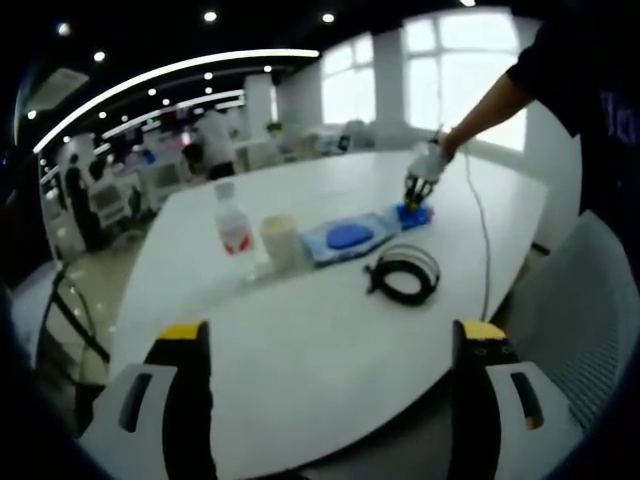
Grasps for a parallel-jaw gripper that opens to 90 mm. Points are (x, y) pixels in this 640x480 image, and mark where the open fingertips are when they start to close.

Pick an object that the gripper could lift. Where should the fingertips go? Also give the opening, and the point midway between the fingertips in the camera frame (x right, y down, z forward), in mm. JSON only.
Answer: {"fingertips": [[257, 243], [302, 234]], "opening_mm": 84, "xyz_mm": [-87, 8, 378]}

